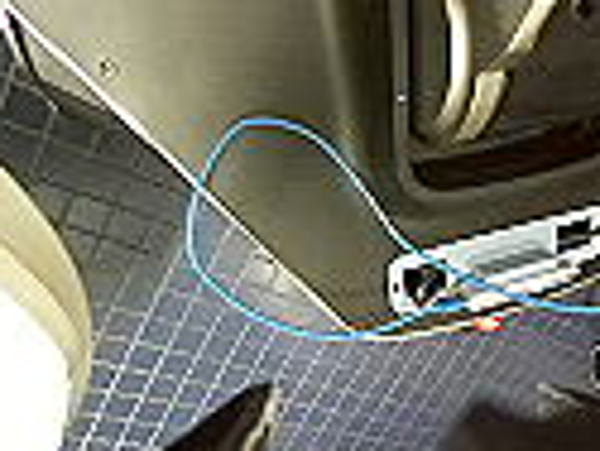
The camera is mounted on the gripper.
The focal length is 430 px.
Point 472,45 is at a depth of 23.0 centimetres.
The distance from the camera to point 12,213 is 20.5 centimetres.
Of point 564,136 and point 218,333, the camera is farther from point 218,333.
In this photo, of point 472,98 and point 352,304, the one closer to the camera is point 472,98.
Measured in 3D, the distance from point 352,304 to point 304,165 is 12.5 centimetres.
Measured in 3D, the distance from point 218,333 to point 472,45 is 60.2 centimetres.
